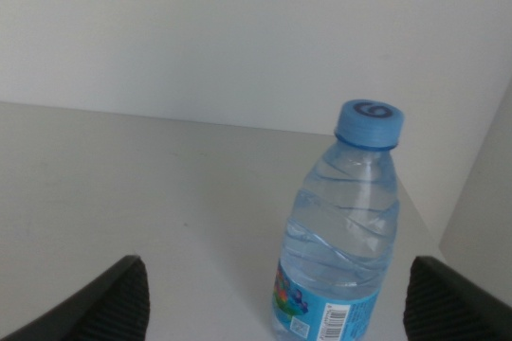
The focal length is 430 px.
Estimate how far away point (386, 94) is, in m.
0.550
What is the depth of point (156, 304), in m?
0.308
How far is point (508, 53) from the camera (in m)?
0.520
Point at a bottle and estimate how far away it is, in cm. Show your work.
Location: (339, 233)
Endpoints: (291, 213), (394, 234)
Apparent size = √((394 - 291)² + (234 - 213)²) = 105 px
Actual size ≈ 6.0 cm
Distance = focal length × actual size / apparent size = 430 × 6.0 / 105 = 24.6 cm
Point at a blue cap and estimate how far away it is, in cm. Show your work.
Location: (369, 124)
Endpoints: (339, 117), (399, 132)
Apparent size = √((399 - 339)² + (132 - 117)²) = 62 px
Actual size ≈ 3.0 cm
Distance = focal length × actual size / apparent size = 430 × 3.0 / 62 = 20.8 cm
